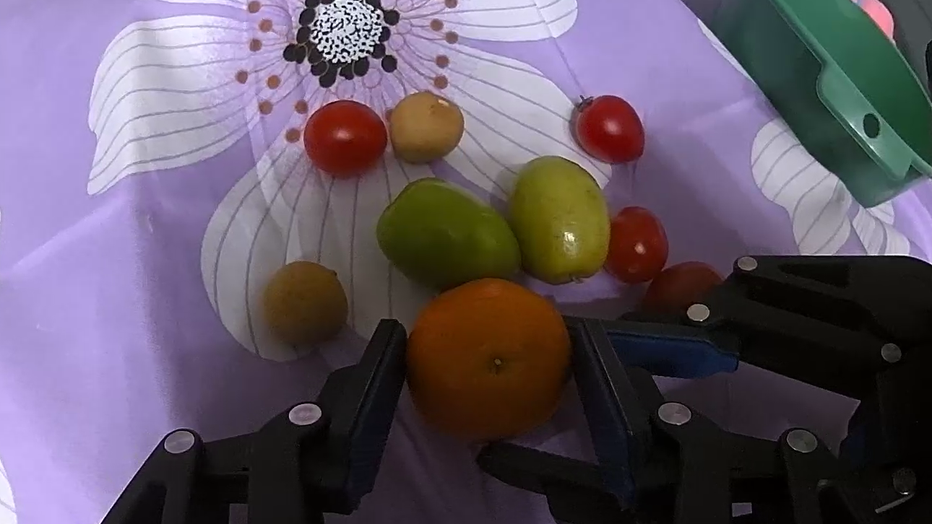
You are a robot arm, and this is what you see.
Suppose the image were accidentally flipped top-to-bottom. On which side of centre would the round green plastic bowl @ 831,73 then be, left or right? right
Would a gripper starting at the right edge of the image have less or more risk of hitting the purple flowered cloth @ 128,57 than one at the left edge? less
